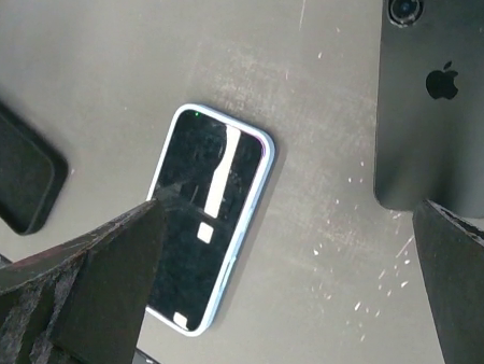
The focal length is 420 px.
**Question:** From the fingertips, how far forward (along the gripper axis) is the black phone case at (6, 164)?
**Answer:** 14.0 centimeters

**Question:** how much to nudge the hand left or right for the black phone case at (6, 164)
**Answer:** left 24.5 centimeters

